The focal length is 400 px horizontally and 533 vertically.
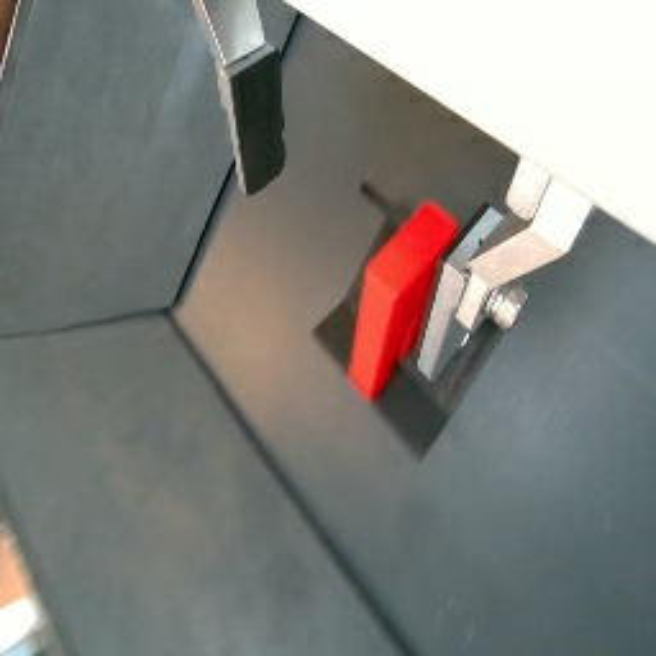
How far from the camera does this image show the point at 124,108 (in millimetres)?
389

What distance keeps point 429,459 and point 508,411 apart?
7.1 cm

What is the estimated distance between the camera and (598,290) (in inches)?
11.14

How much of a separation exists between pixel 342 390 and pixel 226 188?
0.683 ft

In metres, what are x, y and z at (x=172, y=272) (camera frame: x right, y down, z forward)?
(-0.167, -0.047, 0.452)

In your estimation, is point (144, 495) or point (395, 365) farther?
point (144, 495)

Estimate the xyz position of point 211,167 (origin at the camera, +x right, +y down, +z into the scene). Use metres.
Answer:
(-0.115, -0.126, 0.419)

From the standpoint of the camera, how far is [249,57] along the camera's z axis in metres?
0.139

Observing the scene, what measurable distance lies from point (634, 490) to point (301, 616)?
10.51 inches

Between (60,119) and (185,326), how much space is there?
196 millimetres

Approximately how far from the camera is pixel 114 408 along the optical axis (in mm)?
418

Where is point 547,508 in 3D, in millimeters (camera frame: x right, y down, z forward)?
(171, 102, 299)

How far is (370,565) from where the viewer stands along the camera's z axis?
36.4 cm

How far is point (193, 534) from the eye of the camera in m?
0.370

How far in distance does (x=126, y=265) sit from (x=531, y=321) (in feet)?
1.326

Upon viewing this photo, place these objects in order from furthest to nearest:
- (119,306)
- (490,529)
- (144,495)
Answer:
(119,306), (144,495), (490,529)

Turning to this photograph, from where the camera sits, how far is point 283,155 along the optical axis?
6.55 inches

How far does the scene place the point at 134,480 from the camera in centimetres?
38.8

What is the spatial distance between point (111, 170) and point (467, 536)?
0.426 metres

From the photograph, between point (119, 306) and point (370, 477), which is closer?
point (370, 477)

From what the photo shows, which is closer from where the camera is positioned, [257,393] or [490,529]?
[490,529]

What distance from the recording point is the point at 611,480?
0.280m

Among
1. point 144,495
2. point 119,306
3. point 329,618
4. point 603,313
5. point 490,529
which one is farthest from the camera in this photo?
point 119,306
